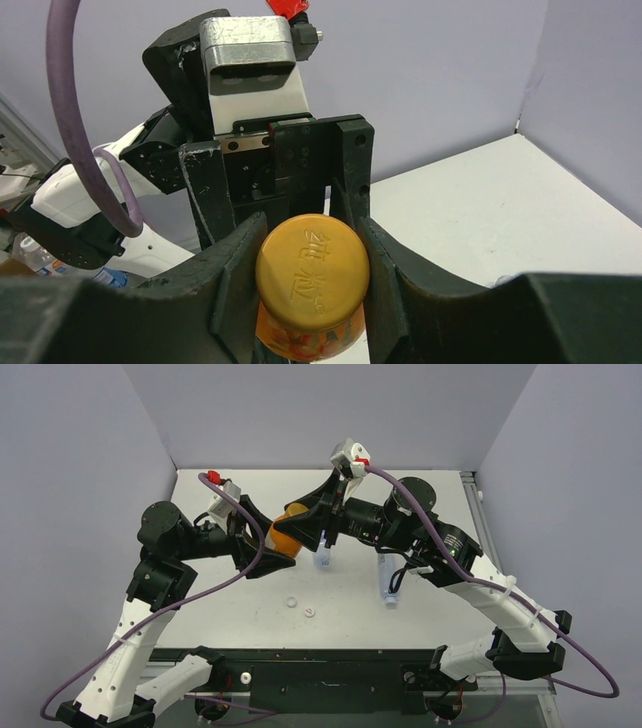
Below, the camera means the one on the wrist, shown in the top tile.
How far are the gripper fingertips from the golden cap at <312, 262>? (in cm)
3.7 centimetres
